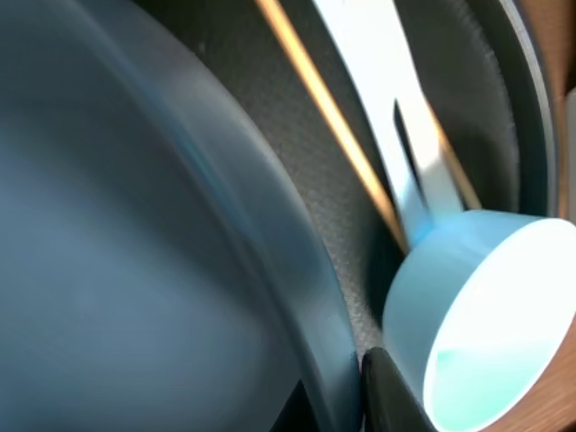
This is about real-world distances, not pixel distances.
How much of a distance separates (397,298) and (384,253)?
0.037 m

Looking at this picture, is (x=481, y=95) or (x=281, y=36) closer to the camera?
(x=281, y=36)

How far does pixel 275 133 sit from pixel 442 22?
10.3cm

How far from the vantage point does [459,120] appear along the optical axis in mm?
233

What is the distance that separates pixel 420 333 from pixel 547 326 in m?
0.106

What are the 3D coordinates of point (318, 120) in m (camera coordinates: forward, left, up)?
(0.210, -0.015, 0.045)

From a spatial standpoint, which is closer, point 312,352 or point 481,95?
point 312,352

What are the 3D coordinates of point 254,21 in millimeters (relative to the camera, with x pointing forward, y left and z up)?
(193, 13, 82)

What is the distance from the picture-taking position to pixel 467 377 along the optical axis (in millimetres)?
242

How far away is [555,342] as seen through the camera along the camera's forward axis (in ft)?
0.767

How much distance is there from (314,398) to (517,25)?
0.729 ft

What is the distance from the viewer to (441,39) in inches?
8.62

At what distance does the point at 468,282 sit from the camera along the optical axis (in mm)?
171

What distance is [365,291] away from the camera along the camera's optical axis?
24.0cm

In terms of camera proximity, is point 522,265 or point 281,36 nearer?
point 281,36

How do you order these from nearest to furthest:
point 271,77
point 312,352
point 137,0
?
point 312,352, point 137,0, point 271,77

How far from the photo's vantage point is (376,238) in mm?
235

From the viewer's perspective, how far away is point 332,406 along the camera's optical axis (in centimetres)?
7.0

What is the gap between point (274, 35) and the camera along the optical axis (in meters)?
0.196

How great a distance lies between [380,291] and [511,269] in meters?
0.074

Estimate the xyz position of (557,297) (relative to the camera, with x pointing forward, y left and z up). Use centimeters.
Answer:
(23.2, -15.1, -4.6)

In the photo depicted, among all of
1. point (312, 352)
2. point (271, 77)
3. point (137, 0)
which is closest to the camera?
point (312, 352)

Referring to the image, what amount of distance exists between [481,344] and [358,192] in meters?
0.120
